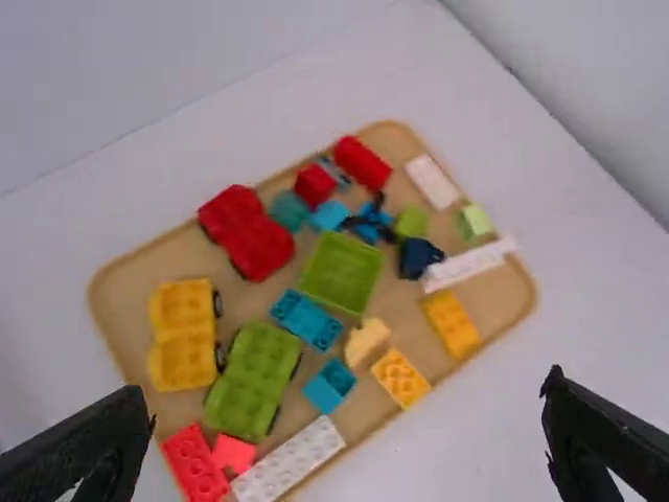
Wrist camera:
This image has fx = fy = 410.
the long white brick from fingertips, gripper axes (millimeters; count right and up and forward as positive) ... [-46, -232, +161]
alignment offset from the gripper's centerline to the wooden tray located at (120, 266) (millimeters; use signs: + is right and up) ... [-216, -109]
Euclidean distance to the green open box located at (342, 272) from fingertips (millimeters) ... 293
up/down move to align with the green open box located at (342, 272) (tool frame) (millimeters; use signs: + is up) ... -113
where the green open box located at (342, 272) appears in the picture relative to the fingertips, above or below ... above
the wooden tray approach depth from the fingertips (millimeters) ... 277
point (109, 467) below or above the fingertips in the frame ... below
